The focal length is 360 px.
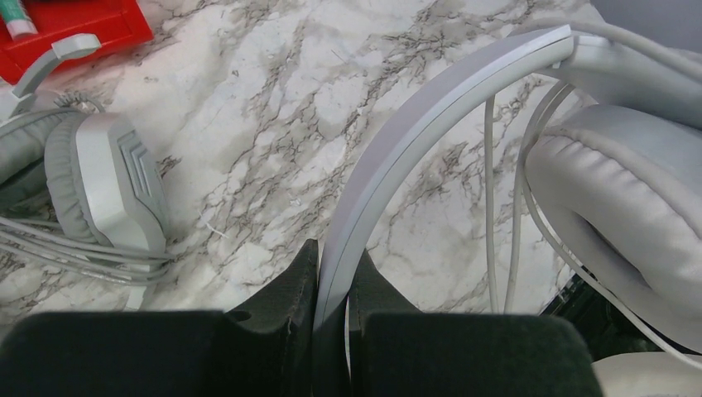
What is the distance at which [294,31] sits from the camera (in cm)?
38.4

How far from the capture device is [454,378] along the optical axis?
30mm

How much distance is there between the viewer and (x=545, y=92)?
452 millimetres

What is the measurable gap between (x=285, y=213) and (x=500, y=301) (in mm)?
258

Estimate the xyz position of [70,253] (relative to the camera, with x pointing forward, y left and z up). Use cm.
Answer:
(24.6, 19.7, -3.5)

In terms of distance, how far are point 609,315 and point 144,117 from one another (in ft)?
1.81

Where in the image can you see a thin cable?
[490,215]

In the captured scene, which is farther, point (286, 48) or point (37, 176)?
point (286, 48)

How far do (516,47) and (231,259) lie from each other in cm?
31.4

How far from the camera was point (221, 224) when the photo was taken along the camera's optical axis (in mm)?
342

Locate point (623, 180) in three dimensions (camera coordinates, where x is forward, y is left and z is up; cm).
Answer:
(9.3, -7.1, 0.6)

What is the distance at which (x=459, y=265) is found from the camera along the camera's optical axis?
39.5 cm

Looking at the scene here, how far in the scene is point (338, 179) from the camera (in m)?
0.38

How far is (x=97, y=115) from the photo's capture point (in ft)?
0.86

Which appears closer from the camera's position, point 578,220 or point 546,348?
point 546,348

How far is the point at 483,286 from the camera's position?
40.0cm

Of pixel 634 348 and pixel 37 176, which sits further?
pixel 634 348

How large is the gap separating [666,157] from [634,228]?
19 mm
